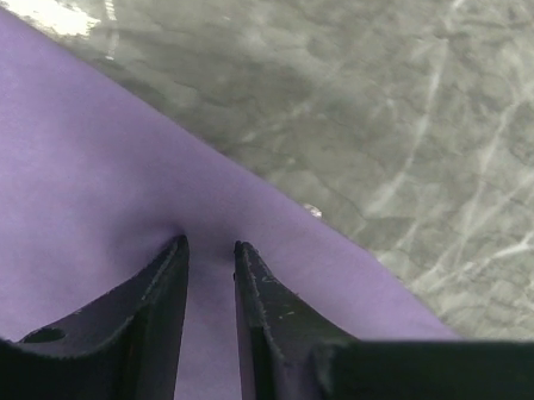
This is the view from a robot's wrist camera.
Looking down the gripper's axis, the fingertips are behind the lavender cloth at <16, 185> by 0.9 centimeters.
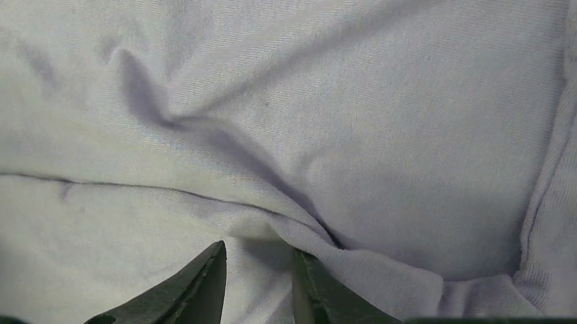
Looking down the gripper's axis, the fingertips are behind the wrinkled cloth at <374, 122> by 2.1 centimeters.
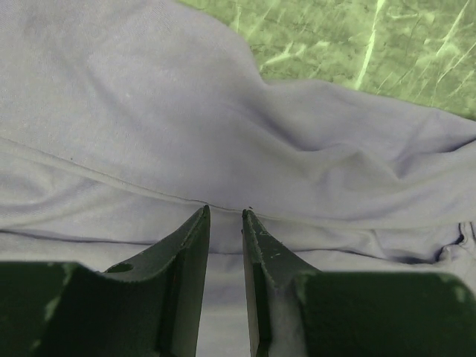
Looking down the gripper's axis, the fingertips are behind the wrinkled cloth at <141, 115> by 4.1 centimeters.
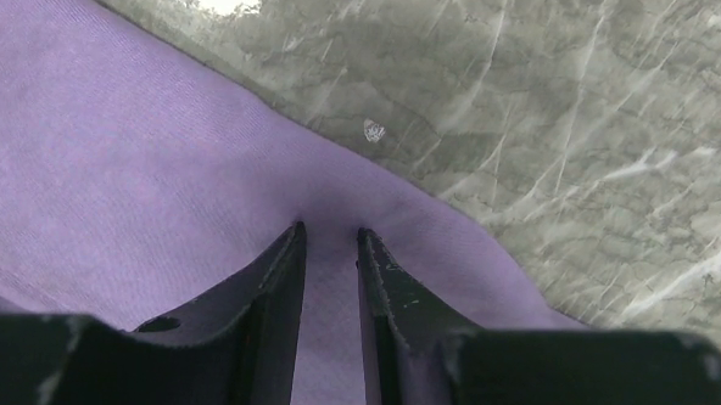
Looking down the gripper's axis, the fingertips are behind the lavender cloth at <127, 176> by 0.9 centimeters.
